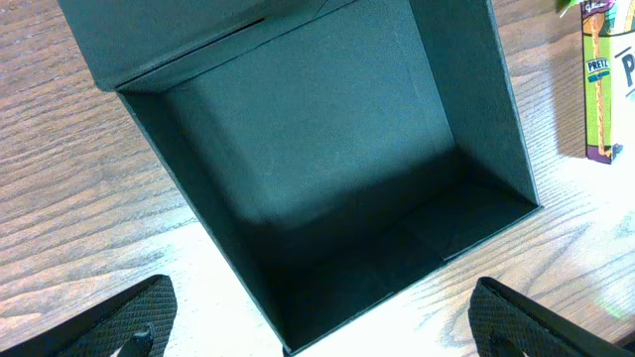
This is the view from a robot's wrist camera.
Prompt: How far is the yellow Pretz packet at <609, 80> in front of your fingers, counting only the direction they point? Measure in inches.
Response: 8.2in.

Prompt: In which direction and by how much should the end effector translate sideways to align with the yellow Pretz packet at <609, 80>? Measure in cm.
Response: Right 24.5cm.

